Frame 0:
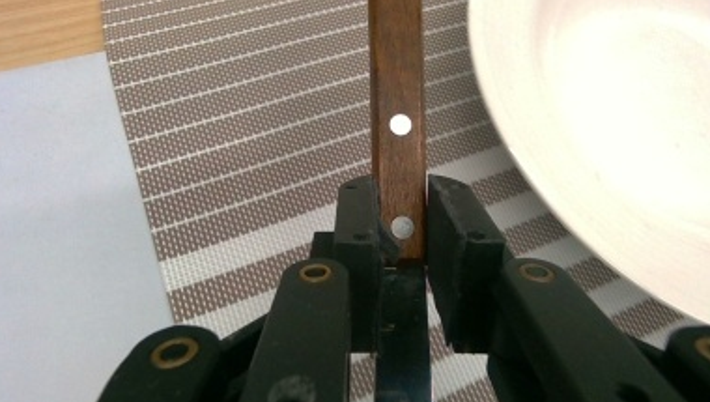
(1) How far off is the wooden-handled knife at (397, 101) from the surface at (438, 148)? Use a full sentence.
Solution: Measured point to point, the surface at (438, 148) and the wooden-handled knife at (397, 101) are 0.08 meters apart.
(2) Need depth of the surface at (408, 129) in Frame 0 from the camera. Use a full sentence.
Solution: The camera sees the surface at (408, 129) in Frame 0 at a depth of 0.10 meters.
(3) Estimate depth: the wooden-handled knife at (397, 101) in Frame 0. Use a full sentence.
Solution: The camera sees the wooden-handled knife at (397, 101) in Frame 0 at a depth of 0.10 meters.
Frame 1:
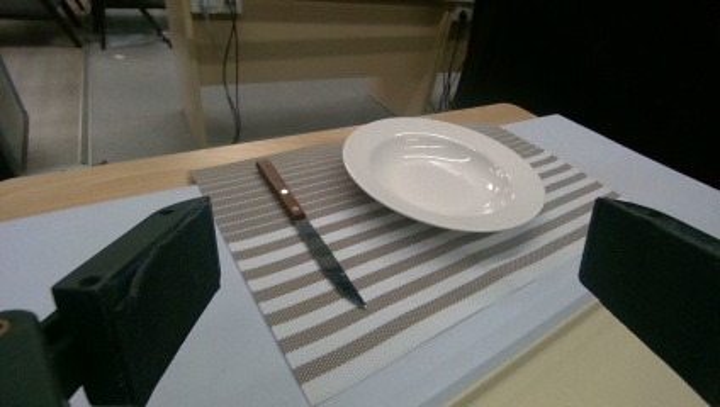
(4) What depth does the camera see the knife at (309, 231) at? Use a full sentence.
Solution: The camera sees the knife at (309, 231) at a depth of 0.33 meters.
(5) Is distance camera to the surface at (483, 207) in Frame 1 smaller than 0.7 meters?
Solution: Yes
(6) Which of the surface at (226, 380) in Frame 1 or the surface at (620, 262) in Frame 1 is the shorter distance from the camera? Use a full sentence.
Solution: Of the two, the surface at (226, 380) in Frame 1 and the surface at (620, 262) in Frame 1, the one nearest the camera is the surface at (620, 262) in Frame 1.
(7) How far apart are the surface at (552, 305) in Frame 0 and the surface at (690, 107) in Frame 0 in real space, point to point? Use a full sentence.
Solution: distance from the surface at (552, 305) in Frame 0 to the surface at (690, 107) in Frame 0 is roughly 0.18 meters
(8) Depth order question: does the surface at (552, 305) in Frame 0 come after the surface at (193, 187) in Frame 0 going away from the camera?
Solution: No
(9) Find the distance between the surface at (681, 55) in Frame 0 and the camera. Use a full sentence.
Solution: The estimated depth of the surface at (681, 55) in Frame 0 from the camera is 0.19 meters.
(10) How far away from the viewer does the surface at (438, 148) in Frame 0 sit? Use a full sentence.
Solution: Along the camera's viewing axis, the surface at (438, 148) in Frame 0 is 0.17 meters out.
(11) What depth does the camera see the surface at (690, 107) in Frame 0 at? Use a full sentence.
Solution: The surface at (690, 107) in Frame 0 appears at a camera distance of 0.18 meters.
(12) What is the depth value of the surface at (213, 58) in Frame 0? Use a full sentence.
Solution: The scene depth at the surface at (213, 58) in Frame 0 is 0.18 meters.
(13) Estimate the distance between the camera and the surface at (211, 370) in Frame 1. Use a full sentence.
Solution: The distance from the camera to the surface at (211, 370) in Frame 1 is 0.23 meters.
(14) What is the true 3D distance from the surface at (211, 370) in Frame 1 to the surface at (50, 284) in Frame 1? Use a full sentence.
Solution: The surface at (211, 370) in Frame 1 and the surface at (50, 284) in Frame 1 sit about 0.14 meters from each other.
